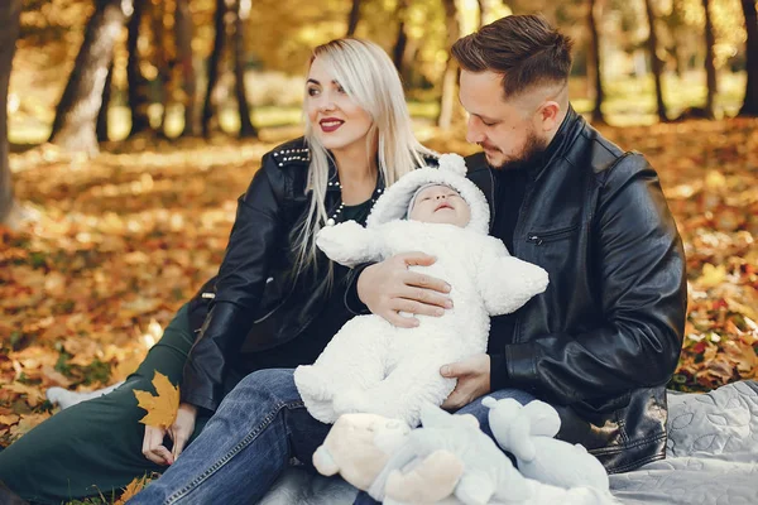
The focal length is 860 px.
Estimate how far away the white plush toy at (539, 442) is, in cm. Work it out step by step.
Endpoints: (482, 399), (609, 492)
Real size: about 42.8 cm
Size in pixels = sqrt((609 - 482)^2 + (492 - 399)^2) = 157 px
Distance from the camera = focal length * real size / size in pixels = 860 * 42.8 / 157 = 234.4 cm
